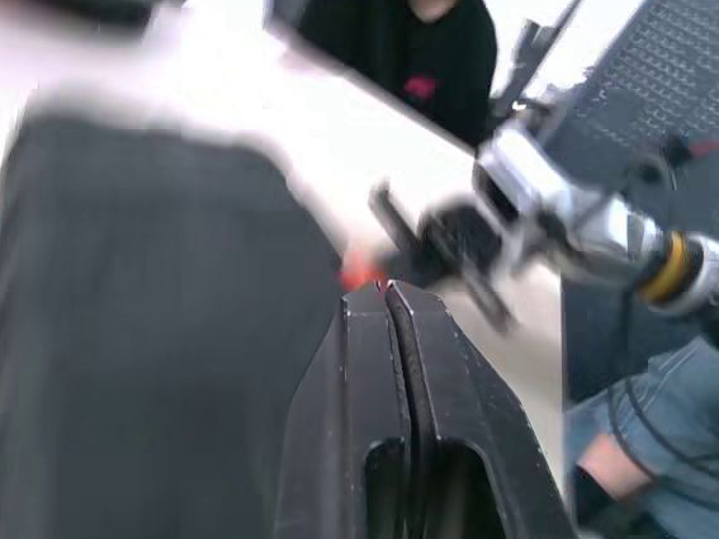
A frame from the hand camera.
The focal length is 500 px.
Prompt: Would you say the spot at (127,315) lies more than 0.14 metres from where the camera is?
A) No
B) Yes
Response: B

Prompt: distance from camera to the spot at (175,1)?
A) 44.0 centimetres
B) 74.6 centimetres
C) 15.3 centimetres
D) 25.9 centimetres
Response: B

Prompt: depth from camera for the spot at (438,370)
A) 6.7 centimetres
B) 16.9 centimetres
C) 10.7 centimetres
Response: A

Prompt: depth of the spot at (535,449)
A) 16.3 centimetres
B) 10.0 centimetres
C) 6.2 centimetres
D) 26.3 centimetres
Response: C

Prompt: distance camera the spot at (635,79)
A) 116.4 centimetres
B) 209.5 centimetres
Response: A

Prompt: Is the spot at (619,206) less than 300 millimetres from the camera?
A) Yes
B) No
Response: B

